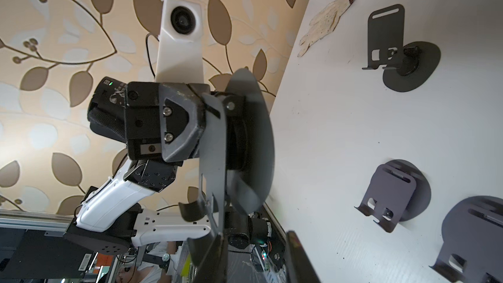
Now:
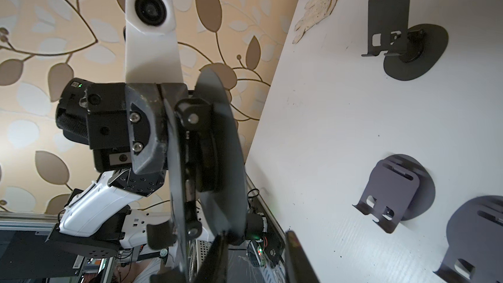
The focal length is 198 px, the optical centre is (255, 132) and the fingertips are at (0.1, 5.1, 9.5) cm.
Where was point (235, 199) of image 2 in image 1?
[263, 179]
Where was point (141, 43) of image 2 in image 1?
[172, 49]
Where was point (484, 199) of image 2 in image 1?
[475, 199]
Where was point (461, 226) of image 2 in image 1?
[454, 223]
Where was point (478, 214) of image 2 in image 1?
[469, 212]
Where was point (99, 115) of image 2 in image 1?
[134, 109]
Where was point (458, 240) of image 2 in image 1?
[451, 237]
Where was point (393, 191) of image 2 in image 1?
[392, 193]
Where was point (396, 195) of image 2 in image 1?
[395, 197]
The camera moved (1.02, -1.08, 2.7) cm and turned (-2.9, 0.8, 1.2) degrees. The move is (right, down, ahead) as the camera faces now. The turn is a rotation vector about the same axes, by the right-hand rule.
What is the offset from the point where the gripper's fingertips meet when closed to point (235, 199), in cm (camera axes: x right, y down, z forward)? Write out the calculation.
Match in image 1: (263, 179)
Lens distortion: small
With the camera's turn undone = (263, 179) rotated by (2.9, -0.8, -1.2) degrees = (261, 168)
Disparity in y = 168 - 199 = -31 px
Pixels from centre = 168 - 132 = 36 px
Depth = (focal length · move down - pixels from centre · move ahead) / disparity = (198 · (-1.08) - 36 · 2.7) / (-31) = (-213.84 - 97.2) / (-31) = -311.04 / (-31) = 10.0 cm
Right of the camera ≈ -1.0 cm
Down from the camera ≈ 3.2 cm
From the fingertips = (right, down, depth) - fingertips = (-1.0, 3.2, 10.0) - (0.1, 5.1, 9.5) = (-1.1, -1.9, 0.5) cm
Between the fingers? maybe
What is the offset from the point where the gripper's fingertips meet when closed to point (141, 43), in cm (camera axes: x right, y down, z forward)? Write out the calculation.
Match in image 1: (172, 49)
Lens distortion: small
With the camera's turn undone = (172, 49) rotated by (2.9, -0.8, -1.2) degrees = (165, 38)
Disparity in x = 165 - 141 = 24 px
Pixels from centre = 165 - 255 = -90 px
Depth = (focal length · move right - pixels from centre · move ahead) / disparity = (198 · 1.02 - (-90) · 2.7) / 24 = (201.96 - (-243)) / 24 = 444.96 / 24 = 18.5 cm
Right of the camera ≈ -10.7 cm
Down from the camera ≈ -7.7 cm
From the fingertips = (right, down, depth) - fingertips = (-10.7, -7.7, 18.5) - (0.1, 5.1, 9.5) = (-10.8, -12.8, 9.0) cm
Between the fingers? no
